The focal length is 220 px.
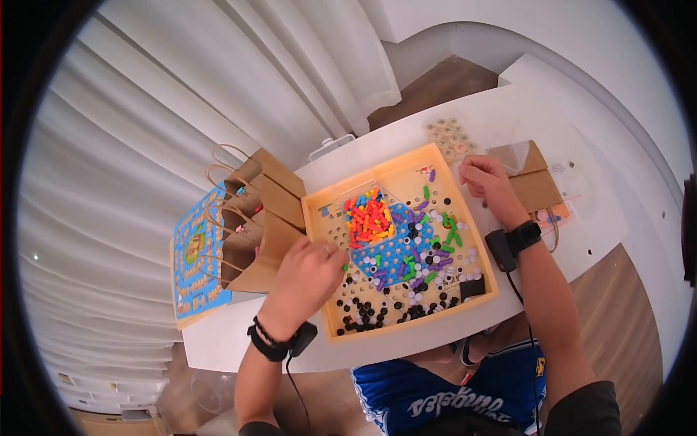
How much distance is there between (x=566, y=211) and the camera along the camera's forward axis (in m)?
0.286

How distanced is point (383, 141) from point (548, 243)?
0.402 metres

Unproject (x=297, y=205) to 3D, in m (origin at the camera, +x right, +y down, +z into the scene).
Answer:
(-0.123, -0.050, 0.446)

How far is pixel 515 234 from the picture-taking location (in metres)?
0.284

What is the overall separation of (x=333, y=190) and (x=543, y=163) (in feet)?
1.501

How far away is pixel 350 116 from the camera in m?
0.936

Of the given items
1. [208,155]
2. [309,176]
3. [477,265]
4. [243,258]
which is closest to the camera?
[477,265]

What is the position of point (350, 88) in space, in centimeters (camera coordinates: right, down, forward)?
(-3.3, -61.5, 83.0)

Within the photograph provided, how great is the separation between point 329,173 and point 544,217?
0.470m

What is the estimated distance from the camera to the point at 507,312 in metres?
0.294

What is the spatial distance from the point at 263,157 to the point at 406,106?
1.180 m

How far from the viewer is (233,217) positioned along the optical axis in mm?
376

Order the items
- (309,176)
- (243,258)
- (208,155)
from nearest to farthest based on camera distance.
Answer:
(243,258)
(309,176)
(208,155)

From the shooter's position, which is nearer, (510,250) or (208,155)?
(510,250)

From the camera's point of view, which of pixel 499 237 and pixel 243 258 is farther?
pixel 243 258

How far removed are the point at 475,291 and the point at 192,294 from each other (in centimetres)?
64.5

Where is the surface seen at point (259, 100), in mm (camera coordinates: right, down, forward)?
(-354, -467, 651)

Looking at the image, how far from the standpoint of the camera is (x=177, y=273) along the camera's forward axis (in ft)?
1.465

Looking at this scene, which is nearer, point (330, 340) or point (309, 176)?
point (330, 340)

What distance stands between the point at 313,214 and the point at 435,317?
12.72 inches

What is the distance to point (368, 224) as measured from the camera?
0.415 m

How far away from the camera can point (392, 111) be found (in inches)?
51.16

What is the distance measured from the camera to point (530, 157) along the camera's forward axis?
0.333m
